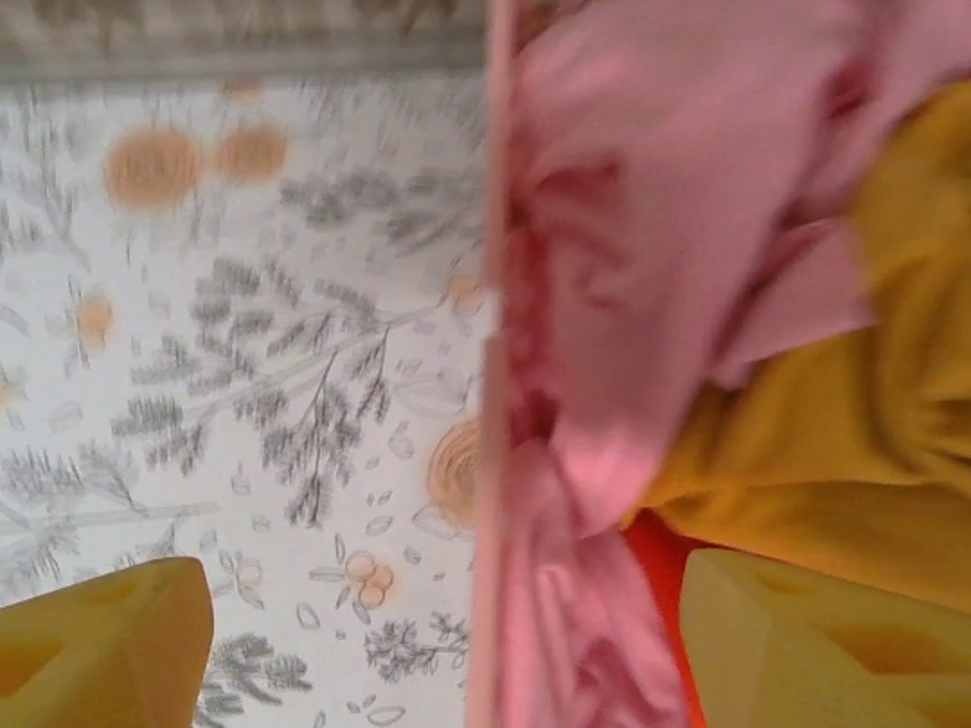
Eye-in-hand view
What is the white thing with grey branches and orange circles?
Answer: a surface with a botanical print
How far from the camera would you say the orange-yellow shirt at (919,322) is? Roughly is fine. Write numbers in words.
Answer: Fourteen centimetres.
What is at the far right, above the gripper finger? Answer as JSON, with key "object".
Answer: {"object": "mustard yellow cloth"}
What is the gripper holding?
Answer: nothing, it's open
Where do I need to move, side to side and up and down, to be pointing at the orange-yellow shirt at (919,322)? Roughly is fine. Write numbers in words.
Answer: Right: ten centimetres; up: one centimetre.
